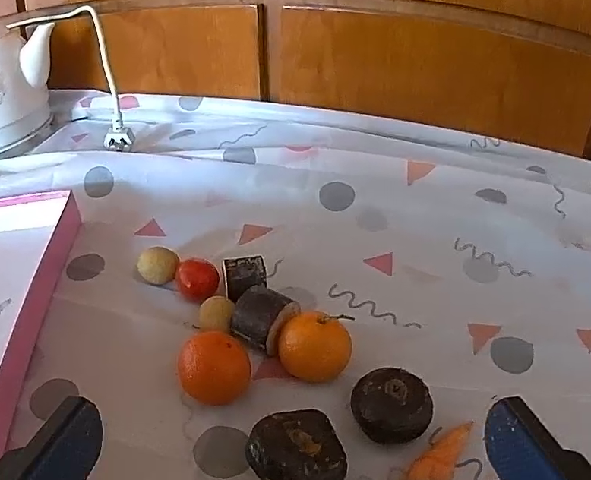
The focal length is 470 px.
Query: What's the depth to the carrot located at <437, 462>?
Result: 19.6 cm
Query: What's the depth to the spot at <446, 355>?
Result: 27.2 cm
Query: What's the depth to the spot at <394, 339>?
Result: 28.4 cm
